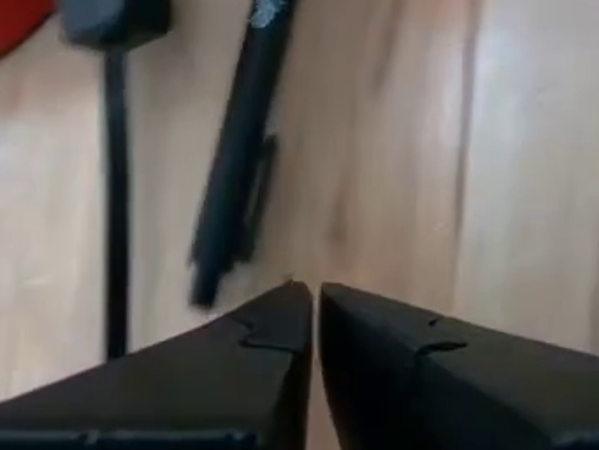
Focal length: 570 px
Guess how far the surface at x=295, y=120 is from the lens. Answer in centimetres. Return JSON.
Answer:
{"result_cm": 13.8}
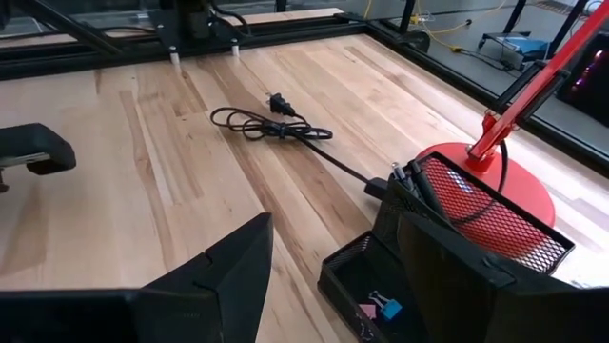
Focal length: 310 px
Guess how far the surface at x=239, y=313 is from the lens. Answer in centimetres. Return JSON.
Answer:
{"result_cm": 6.9}
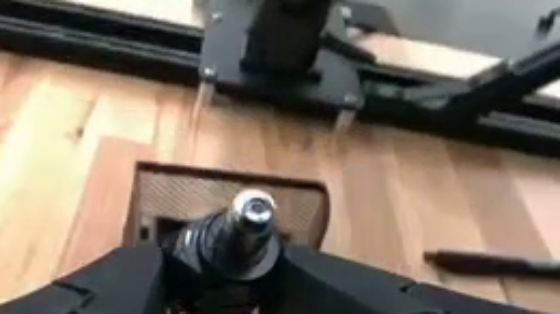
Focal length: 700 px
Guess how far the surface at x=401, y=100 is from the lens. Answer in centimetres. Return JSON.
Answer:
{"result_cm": 56.0}
